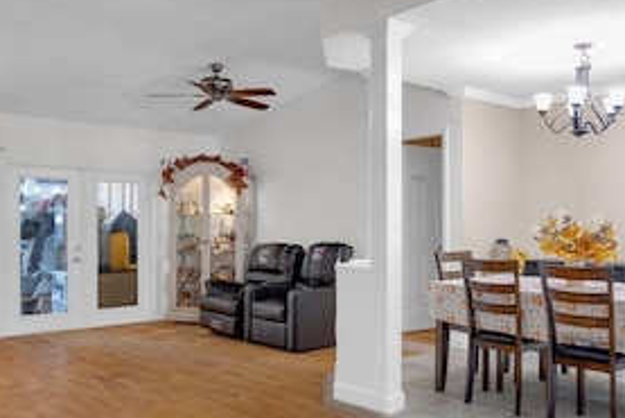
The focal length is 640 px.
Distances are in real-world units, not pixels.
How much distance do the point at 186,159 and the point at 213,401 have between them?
417cm

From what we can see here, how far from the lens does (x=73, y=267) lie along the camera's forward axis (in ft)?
24.7

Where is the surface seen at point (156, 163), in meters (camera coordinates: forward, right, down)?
(8.21, -1.97, -0.57)

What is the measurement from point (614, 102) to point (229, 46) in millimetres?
3293

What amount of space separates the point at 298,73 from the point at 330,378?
3.46m

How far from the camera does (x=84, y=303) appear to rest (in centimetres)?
759

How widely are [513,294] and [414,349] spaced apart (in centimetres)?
237

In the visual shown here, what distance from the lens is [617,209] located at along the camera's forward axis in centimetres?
573

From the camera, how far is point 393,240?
3.97m

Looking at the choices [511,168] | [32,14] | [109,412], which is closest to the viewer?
[109,412]

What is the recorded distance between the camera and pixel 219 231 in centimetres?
817

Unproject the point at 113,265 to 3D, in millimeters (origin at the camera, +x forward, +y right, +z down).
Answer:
(7887, -2427, 696)

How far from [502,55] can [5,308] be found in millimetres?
5693

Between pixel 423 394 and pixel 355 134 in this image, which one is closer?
pixel 423 394

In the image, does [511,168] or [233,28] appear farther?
[511,168]

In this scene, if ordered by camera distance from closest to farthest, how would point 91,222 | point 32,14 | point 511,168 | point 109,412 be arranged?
point 109,412 < point 32,14 < point 511,168 < point 91,222

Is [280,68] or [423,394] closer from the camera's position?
[423,394]

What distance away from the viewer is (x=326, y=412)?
416 cm

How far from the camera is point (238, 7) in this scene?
4.89 m

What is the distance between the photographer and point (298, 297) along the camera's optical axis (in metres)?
6.23

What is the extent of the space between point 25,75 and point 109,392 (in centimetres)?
317

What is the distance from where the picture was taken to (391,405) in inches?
152

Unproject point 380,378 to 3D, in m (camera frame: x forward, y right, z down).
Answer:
(3.92, 0.42, 1.04)
